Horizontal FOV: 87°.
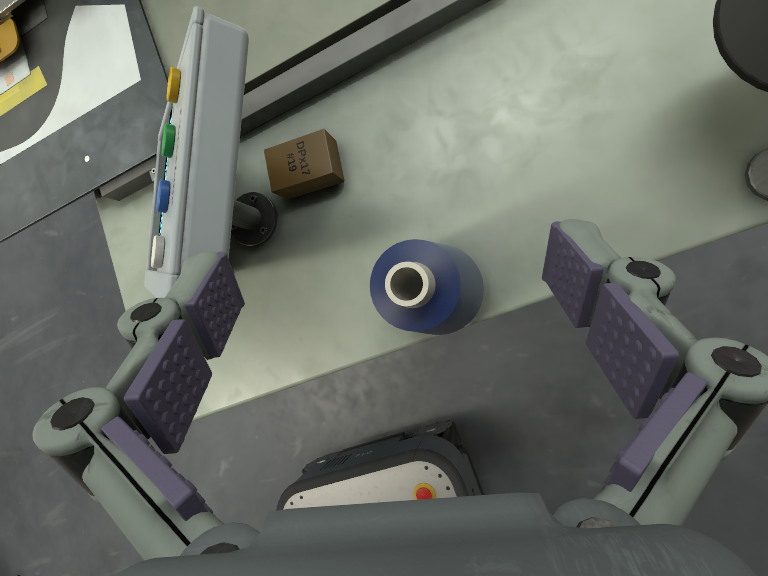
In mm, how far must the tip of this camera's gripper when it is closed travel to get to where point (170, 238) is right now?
123

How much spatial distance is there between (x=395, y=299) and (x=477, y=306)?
10.7cm

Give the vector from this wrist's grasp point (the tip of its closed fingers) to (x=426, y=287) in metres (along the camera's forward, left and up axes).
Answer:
(0.075, -0.021, -0.008)

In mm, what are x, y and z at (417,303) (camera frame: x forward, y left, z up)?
(216, -18, -8)

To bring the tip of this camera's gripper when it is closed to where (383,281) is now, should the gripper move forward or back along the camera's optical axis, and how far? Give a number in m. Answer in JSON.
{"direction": "forward", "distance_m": 0.099}

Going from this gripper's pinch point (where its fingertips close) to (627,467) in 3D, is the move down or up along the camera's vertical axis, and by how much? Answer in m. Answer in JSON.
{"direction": "down", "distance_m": 0.038}

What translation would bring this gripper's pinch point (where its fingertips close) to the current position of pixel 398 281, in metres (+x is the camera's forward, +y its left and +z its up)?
(0.100, -0.007, -0.005)

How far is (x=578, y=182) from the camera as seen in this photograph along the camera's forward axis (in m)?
0.316

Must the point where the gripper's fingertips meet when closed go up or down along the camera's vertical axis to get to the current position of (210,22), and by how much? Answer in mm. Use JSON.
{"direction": "up", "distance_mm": 119}

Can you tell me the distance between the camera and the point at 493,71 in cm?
33.6

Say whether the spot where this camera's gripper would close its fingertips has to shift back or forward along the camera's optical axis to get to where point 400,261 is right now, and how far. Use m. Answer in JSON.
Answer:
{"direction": "forward", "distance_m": 0.096}

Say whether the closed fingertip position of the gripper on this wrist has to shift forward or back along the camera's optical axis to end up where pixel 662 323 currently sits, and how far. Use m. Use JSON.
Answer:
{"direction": "back", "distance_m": 0.049}

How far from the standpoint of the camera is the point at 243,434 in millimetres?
1269

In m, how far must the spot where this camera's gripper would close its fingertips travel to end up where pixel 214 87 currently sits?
0.135

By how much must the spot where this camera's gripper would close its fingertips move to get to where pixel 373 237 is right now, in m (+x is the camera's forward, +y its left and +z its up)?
(0.220, 0.011, 0.036)

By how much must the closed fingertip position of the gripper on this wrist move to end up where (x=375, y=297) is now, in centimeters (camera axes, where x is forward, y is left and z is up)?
(10.2, 0.7, -1.4)

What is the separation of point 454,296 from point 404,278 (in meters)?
0.037

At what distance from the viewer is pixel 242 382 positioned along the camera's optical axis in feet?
1.283

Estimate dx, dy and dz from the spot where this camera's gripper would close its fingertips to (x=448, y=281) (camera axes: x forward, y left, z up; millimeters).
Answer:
(90, -35, -5)

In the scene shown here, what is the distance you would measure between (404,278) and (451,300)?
0.036m
